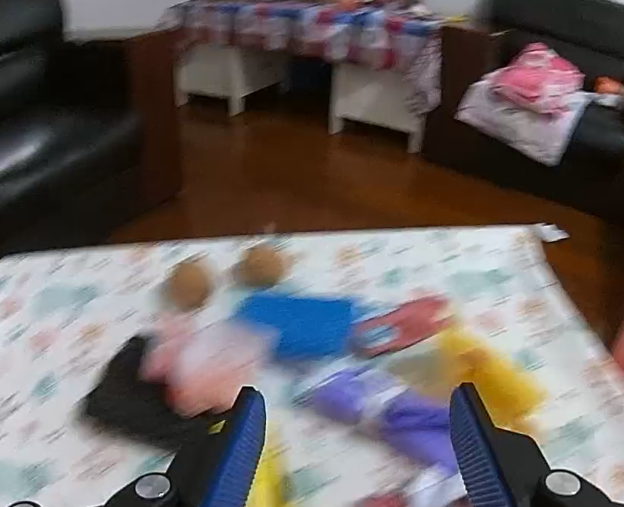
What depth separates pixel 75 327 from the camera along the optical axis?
0.33 meters

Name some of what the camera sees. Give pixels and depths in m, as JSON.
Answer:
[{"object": "floral cloth", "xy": [8, 439], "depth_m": 0.242}, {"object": "purple wrapper", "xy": [395, 410], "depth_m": 0.253}, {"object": "small covered table", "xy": [319, 30], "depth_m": 1.674}, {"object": "black armchair", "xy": [8, 120], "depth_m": 1.135}]

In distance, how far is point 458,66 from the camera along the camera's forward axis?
147.8 cm

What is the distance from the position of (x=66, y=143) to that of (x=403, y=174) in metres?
1.13

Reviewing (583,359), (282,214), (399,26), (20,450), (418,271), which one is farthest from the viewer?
(399,26)

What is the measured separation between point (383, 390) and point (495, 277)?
183 millimetres

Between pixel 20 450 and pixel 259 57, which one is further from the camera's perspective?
pixel 259 57

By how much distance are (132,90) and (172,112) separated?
6.58 inches

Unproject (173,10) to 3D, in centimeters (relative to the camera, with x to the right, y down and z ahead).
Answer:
(-67.4, -114.4, 193.8)

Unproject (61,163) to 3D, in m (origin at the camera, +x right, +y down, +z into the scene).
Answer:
(-0.608, -0.222, 1.003)

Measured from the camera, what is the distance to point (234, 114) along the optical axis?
2.13m

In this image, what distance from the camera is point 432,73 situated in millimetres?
1531

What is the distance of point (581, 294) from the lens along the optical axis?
44.16 inches

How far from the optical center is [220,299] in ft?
1.18

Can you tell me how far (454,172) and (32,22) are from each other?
161.3 centimetres

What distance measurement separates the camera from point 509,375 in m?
0.26

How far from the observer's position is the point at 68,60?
1210 millimetres

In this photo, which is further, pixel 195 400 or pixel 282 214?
pixel 282 214
